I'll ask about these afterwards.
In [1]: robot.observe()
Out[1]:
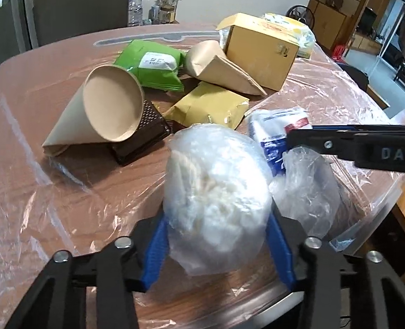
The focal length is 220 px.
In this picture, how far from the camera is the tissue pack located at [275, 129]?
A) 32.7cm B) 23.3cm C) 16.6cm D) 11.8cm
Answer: C
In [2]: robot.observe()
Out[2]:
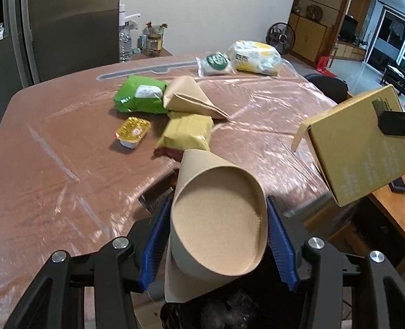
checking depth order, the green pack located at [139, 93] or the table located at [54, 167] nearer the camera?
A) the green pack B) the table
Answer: B
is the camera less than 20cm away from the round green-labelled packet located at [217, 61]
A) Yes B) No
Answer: B
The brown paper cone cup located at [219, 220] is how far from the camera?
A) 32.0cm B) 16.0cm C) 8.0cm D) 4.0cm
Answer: C
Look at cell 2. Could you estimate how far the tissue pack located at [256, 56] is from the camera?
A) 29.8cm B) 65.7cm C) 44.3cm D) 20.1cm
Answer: C
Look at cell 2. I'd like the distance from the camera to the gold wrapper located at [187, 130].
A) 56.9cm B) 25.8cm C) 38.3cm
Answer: B
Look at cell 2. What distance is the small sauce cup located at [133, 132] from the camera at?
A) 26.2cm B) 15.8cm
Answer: A
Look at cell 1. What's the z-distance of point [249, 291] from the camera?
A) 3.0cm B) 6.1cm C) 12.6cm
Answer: C
